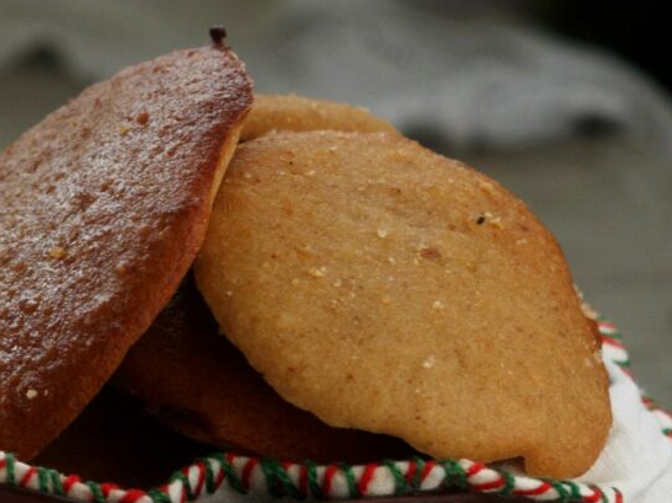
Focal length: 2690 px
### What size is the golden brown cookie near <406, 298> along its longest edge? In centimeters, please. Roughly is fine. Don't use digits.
Eight centimetres.

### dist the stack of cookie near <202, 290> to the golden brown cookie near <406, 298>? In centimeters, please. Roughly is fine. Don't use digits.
Four centimetres.

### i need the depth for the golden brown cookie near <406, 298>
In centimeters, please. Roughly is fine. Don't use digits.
Forty-nine centimetres.

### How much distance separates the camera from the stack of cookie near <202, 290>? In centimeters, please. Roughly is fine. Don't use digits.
Fifty centimetres.

